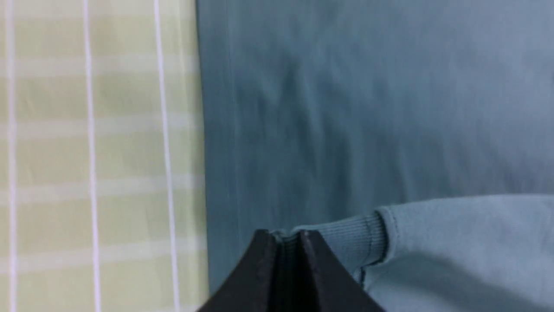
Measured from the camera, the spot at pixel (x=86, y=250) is 24.6cm away.
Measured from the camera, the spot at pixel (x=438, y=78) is 30.8cm away.
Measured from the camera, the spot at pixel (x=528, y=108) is 31.0cm away.
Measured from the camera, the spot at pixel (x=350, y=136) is 28.8cm away.
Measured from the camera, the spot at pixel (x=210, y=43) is 28.1cm away.
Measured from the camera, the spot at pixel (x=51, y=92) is 25.8cm away.
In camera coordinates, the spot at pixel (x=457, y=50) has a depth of 31.5cm.
